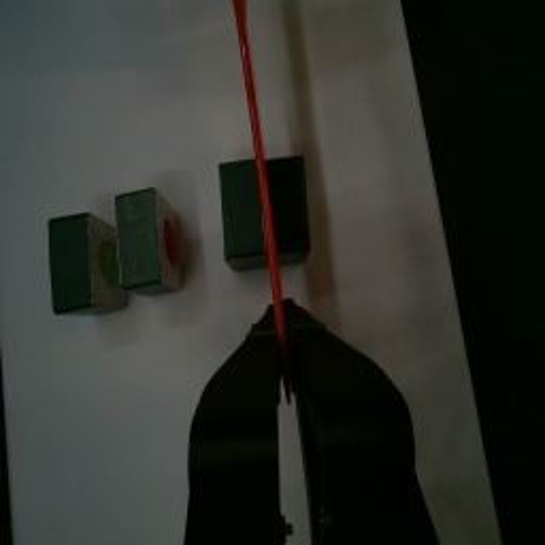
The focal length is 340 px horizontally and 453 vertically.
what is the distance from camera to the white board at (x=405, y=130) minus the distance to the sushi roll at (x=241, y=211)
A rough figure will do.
Approximately 34 millimeters.
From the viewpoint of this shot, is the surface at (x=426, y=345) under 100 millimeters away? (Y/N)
N
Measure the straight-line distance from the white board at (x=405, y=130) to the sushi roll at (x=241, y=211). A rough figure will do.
~104 millimeters
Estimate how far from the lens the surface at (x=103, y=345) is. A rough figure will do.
Depth: 190 millimeters.
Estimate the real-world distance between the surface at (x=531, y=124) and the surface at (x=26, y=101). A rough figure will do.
Estimated: 294 millimeters.
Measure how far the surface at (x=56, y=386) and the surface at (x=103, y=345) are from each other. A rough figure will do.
About 32 millimeters apart.
